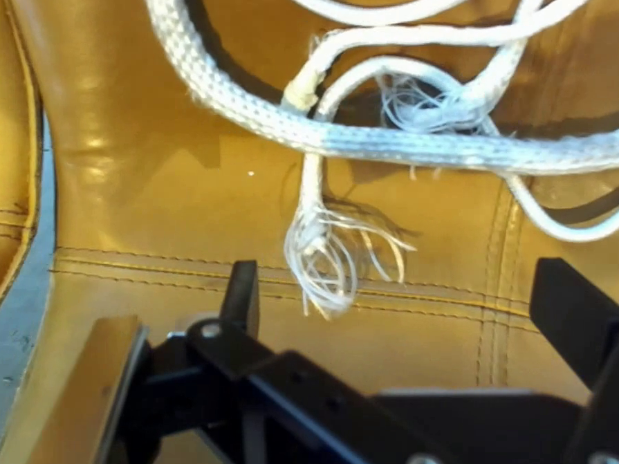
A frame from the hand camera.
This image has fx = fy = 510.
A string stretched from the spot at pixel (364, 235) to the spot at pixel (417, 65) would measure 7.9 centimetres.
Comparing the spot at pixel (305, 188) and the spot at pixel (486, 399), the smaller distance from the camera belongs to the spot at pixel (486, 399).
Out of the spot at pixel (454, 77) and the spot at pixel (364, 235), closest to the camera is the spot at pixel (454, 77).
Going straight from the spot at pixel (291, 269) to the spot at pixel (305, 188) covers 4.0 centimetres.
